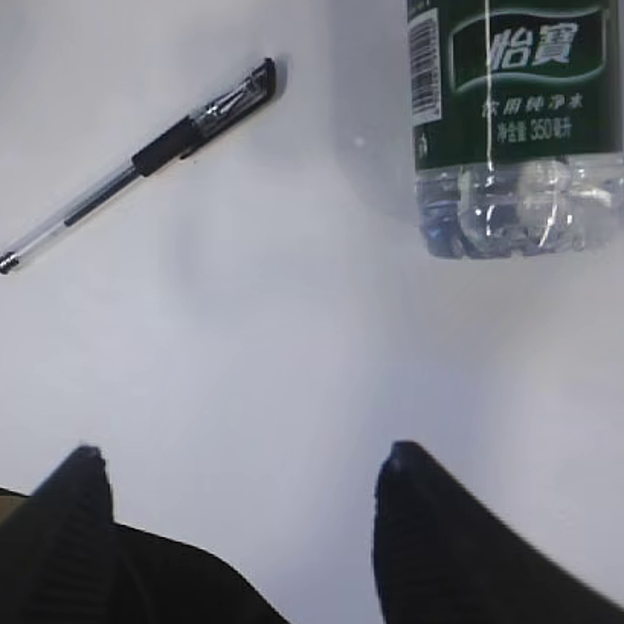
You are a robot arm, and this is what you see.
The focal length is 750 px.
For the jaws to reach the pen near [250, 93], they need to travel 0.008 meters to the right, 0.030 meters up and 0.190 meters forward.
